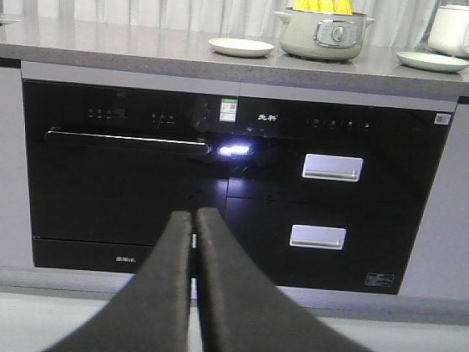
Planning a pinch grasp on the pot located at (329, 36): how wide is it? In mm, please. around 124 mm
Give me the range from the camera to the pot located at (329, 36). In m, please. around 1.149 m
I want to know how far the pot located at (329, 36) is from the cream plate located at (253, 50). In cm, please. around 21.2 cm
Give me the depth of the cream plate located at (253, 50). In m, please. around 1.152 m
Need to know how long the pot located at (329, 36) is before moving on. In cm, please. around 22.9 cm
